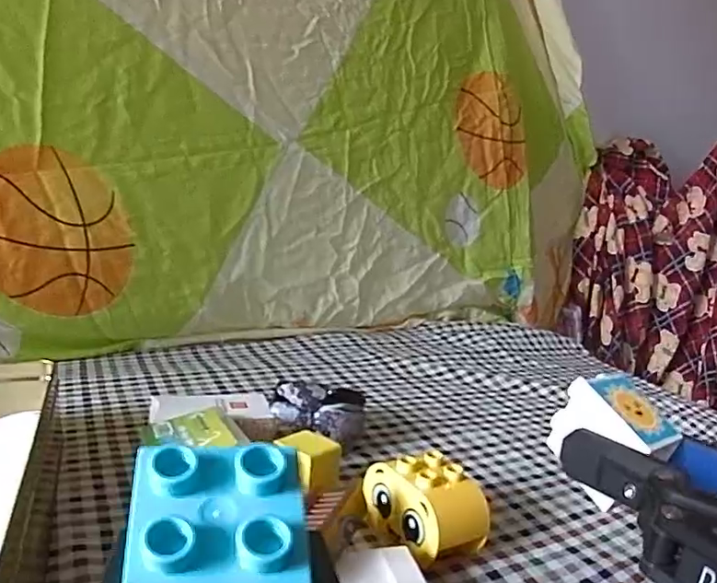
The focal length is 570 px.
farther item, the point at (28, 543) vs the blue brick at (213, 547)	the point at (28, 543)
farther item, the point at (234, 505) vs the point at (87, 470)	the point at (87, 470)
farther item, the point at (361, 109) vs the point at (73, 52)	the point at (361, 109)
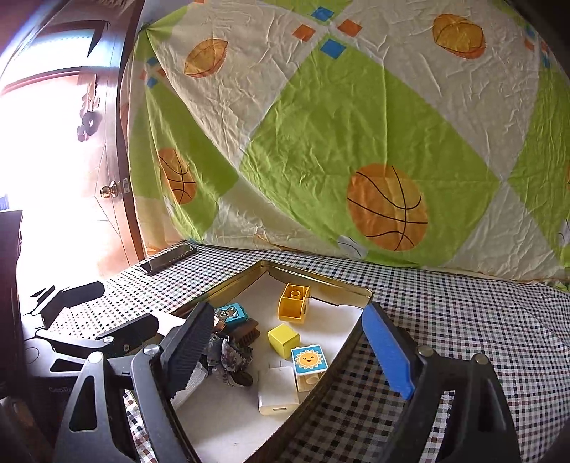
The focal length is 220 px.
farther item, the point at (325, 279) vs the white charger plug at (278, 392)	the point at (325, 279)
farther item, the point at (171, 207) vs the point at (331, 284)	the point at (171, 207)
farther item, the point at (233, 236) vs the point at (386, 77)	the point at (233, 236)
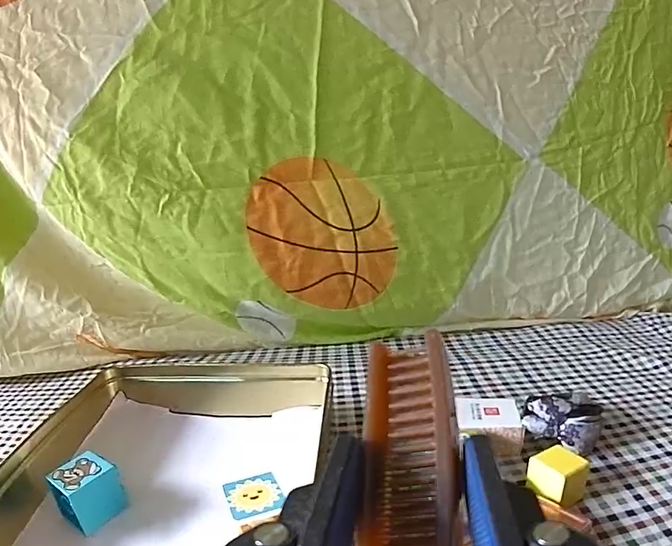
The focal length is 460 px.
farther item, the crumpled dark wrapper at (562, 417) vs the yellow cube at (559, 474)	the crumpled dark wrapper
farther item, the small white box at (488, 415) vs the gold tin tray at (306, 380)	the gold tin tray
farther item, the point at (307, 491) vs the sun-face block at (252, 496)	the sun-face block at (252, 496)
